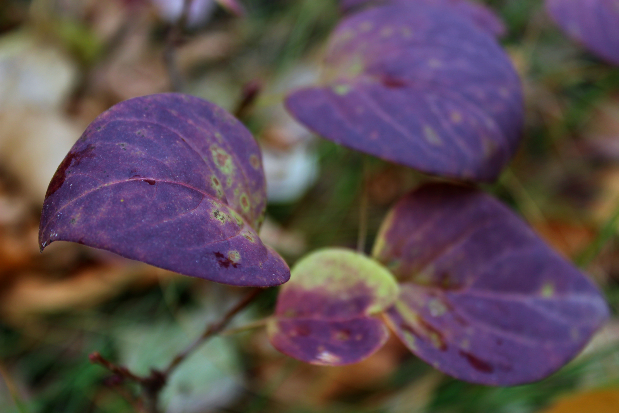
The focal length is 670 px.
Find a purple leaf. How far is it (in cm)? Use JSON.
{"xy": [167, 192], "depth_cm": 10.5}
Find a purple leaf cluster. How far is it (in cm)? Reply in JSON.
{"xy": [454, 295], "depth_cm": 14.3}
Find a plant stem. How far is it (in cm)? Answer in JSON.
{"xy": [212, 330], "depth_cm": 12.9}
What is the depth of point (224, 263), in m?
0.100
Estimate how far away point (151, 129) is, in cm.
11.0
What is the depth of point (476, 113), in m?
0.147
